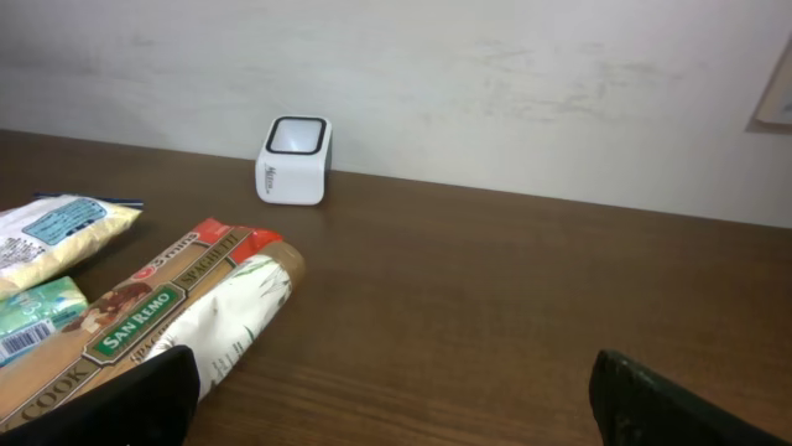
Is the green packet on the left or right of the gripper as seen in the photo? left
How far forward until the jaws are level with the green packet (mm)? approximately 168 mm
